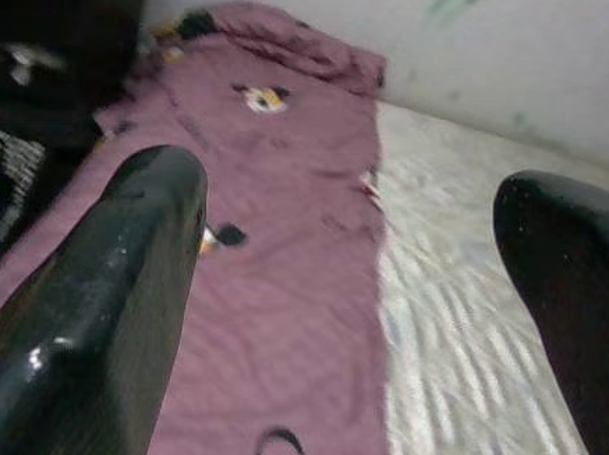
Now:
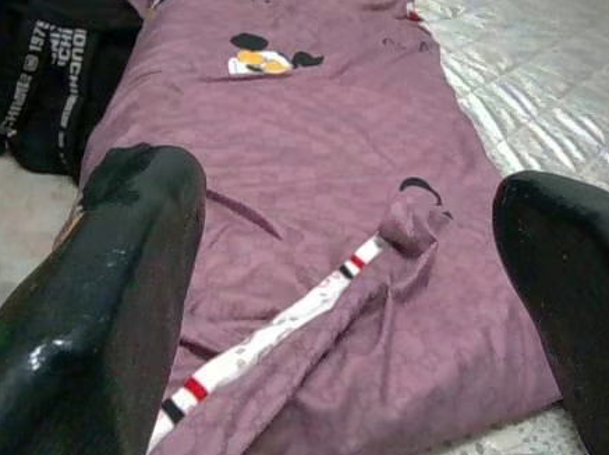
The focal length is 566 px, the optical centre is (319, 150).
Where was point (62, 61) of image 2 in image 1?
[10, 172]
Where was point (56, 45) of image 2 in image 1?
[8, 154]
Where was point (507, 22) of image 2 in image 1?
[474, 201]
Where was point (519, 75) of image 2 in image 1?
[464, 274]
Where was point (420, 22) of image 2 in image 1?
[373, 197]
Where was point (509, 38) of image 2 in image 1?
[469, 222]
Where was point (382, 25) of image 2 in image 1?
[330, 198]
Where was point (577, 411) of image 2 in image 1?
on the gripper
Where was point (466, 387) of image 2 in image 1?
out of view
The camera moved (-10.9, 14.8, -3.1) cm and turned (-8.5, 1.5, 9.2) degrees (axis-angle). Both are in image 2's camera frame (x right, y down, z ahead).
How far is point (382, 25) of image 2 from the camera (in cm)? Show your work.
Match in image 1: (330, 198)
Lens distortion: small
Without the rotation = (330, 198) rotated by (8.5, -1.5, -9.2) degrees = (316, 113)
Parallax in y = 113 - 25 = 88 px
Pixels from centre = 113 - 150 = -37 px
Depth = (focal length * move down - pixels from centre * move ahead) / parallax = (566 * 14.8 - (-37) * (-3.1)) / 88 = (8376.8 - 114.7) / 88 = 8262.1 / 88 = 93.9 cm
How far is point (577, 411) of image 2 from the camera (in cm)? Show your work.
Match in image 1: it moves with the camera, so can't triangulate
Depth ≈ 7.9 cm
